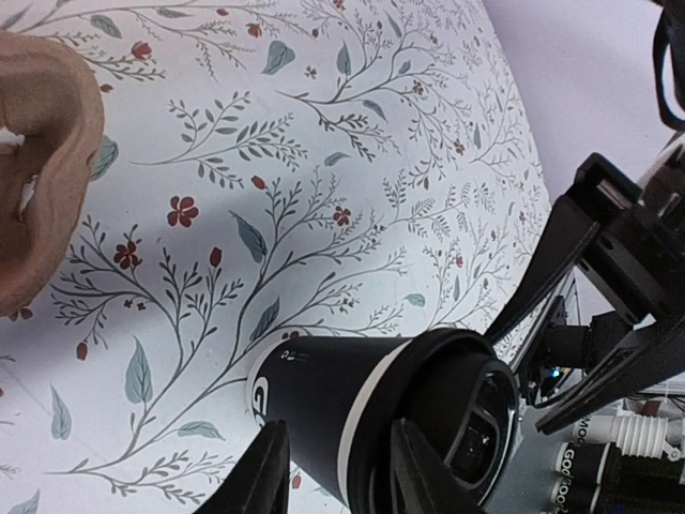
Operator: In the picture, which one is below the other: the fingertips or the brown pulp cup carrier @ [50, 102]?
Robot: the fingertips
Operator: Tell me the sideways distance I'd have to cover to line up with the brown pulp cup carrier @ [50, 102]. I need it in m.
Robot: 0.113 m left
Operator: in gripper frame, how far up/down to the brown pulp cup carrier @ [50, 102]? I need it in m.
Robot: 0.095 m up
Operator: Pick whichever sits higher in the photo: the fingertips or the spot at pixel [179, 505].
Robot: the fingertips
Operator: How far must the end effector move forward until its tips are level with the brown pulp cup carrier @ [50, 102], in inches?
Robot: approx. 2.2 in
